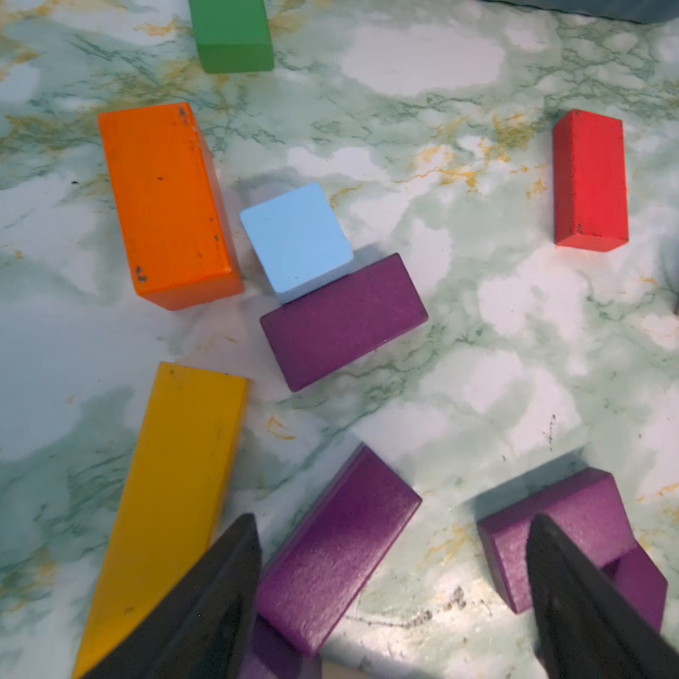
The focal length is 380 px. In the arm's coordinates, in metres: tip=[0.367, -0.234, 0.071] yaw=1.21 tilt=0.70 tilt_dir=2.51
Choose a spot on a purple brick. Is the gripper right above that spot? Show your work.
Purple brick: at (335, 552)
Spot straight below the gripper: (359, 492)
Gap right in the image ~ -0.008 m
Gap up in the image ~ -0.018 m
Image right, in the arm's axes = (cos(yaw), sin(yaw)) = (cos(1.21), sin(1.21)) = (0.353, 0.936)
Image up, in the arm's axes = (-sin(yaw), cos(yaw)) = (-0.936, 0.353)
Move = gap right * image right + gap up * image up = -0.008 * (0.353, 0.936) + (-0.018) * (-0.936, 0.353) = (0.014, -0.014) m
Target = tip + move = (0.367, -0.234) + (0.014, -0.014) = (0.381, -0.248) m
Length of the move = sqrt(0.014**2 + (-0.014)**2) = 0.01980 m
Lined up (within 0.02 m)? 0.01980 < 0.02, so yes
